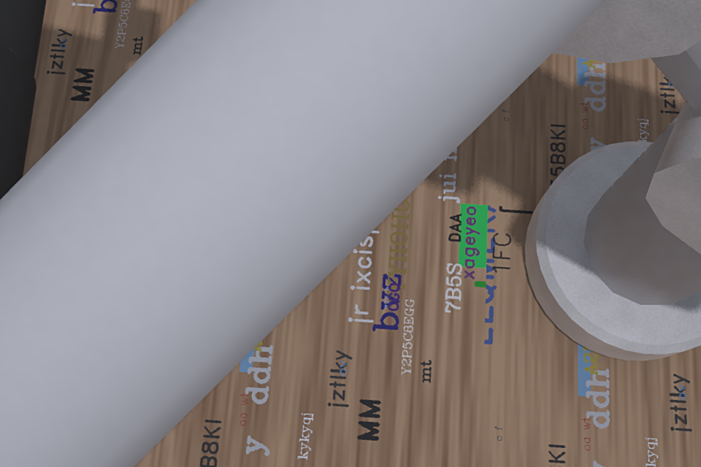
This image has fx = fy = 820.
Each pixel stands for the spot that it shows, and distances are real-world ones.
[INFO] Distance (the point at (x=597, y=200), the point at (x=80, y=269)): 12.1 in
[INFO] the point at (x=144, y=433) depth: 7.0 in
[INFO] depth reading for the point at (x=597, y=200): 16.2 in
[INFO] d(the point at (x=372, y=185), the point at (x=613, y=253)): 9.2 in
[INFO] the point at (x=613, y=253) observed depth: 14.6 in
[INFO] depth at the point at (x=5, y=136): 8.8 in
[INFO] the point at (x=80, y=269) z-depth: 6.3 in
